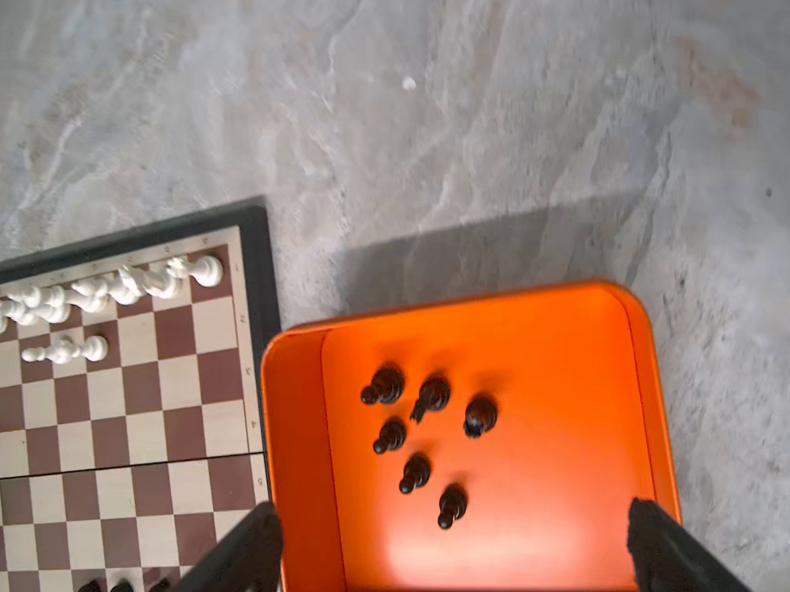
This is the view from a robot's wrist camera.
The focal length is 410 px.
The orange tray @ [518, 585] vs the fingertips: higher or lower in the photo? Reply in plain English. The orange tray @ [518, 585] is lower in the photo.
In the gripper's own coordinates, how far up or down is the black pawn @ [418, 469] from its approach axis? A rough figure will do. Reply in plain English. The up/down move of the end effector in its own frame that lines it up with the black pawn @ [418, 469] is 10 cm down.
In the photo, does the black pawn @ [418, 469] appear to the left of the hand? Yes.
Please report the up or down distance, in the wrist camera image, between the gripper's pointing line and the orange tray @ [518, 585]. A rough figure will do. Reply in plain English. In tool coordinates, the vertical delta from the gripper's pointing axis to the orange tray is 15 cm down.
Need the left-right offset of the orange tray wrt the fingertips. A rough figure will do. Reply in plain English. Laterally, the orange tray lies away from the gripper tips by 4 cm to the right.
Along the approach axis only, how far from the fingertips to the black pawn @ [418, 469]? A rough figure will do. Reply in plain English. Depth-wise, along the approach, the black pawn @ [418, 469] lies in front of the fingers by 10 cm.
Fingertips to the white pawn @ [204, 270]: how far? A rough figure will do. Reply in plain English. Measured from the fingertips, the white pawn @ [204, 270] is 23 cm away.
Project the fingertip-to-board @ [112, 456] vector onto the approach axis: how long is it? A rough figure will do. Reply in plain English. The forward offset of the board from the gripper's fingertips along the approach axis is 14 cm.
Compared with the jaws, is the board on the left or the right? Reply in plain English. To grasp the board, the jaws have to slide left.
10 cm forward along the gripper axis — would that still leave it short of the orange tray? No.
